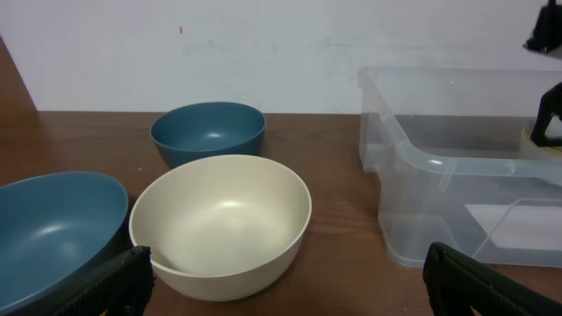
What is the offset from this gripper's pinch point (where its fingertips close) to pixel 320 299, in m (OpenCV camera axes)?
(0.034, 0.092, 0.157)

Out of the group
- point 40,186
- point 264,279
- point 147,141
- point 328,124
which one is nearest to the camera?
point 264,279

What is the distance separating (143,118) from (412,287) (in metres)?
0.56

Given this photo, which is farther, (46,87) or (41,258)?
(46,87)

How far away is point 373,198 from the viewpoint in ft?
1.21

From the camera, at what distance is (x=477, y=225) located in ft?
0.78

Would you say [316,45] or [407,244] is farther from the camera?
[316,45]

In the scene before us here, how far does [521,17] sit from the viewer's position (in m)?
0.49

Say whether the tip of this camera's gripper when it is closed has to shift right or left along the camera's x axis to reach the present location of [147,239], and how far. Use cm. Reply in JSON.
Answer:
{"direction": "left", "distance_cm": 12.2}

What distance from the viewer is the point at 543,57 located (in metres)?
0.52

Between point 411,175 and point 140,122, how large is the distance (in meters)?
0.52

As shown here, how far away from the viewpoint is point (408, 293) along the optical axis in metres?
0.26

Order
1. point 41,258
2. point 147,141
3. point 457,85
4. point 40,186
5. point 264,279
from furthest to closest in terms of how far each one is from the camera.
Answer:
point 147,141 → point 457,85 → point 40,186 → point 41,258 → point 264,279

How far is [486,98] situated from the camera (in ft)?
1.45

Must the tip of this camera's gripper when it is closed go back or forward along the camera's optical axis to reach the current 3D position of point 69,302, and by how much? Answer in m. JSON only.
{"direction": "back", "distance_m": 0.035}

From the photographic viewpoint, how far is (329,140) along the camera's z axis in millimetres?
500

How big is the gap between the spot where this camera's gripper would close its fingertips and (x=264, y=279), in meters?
0.15

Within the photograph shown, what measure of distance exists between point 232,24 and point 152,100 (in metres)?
0.23

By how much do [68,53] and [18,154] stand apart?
0.21 metres

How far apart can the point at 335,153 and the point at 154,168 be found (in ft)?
0.93

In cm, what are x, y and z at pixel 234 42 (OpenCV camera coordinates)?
(-9.1, -21.7, 53.0)

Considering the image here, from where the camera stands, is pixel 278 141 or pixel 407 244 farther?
pixel 278 141

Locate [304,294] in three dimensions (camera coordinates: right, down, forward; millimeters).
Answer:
(19, 123, 258)

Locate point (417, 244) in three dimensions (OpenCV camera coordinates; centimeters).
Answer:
(12.3, 7.8, 25.9)

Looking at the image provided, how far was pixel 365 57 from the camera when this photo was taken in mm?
537

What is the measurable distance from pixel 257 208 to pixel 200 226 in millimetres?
67

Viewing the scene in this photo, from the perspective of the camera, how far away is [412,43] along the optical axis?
52.0cm
